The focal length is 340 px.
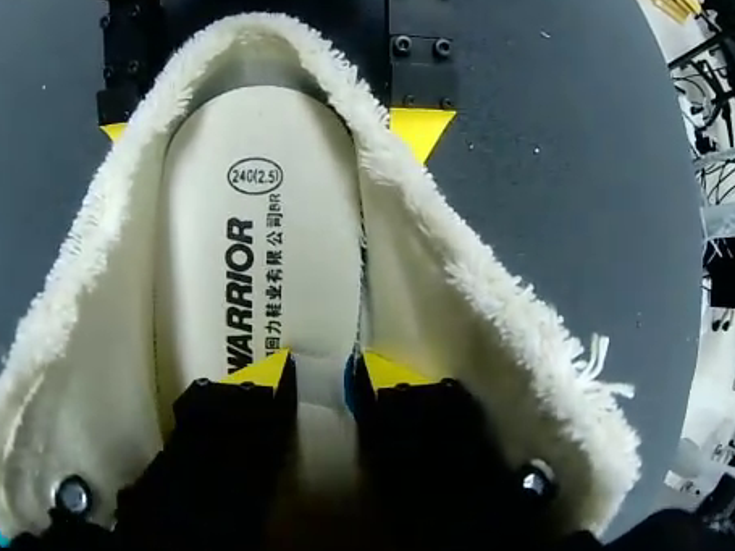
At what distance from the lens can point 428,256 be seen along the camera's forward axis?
0.081 metres

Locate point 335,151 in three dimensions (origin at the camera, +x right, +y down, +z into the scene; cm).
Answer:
(-0.9, -3.7, 9.8)

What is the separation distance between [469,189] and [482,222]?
14mm

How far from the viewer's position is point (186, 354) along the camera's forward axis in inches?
3.65

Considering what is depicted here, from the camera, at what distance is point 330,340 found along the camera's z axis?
105 mm

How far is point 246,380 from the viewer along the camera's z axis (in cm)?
8.8

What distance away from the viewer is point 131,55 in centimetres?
7.5

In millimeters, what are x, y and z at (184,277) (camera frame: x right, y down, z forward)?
(-56, 2, 94)

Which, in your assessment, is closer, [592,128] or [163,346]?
[163,346]

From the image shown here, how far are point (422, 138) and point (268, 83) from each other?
5.1 centimetres

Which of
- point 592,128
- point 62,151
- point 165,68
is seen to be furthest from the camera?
point 592,128

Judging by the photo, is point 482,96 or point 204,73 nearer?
point 204,73

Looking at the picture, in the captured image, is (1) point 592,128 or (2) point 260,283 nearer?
(2) point 260,283

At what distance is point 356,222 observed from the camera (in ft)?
0.331

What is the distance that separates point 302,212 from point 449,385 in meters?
0.064

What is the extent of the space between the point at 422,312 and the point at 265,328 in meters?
0.047

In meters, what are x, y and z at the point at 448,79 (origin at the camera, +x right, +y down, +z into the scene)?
(0.025, -0.055, 0.085)

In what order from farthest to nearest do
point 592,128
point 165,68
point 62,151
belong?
point 592,128
point 62,151
point 165,68

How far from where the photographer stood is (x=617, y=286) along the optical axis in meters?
0.141

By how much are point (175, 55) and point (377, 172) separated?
6.7cm

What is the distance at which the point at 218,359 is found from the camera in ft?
0.322

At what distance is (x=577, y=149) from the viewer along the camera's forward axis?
0.134 meters

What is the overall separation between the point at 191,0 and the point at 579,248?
0.718ft
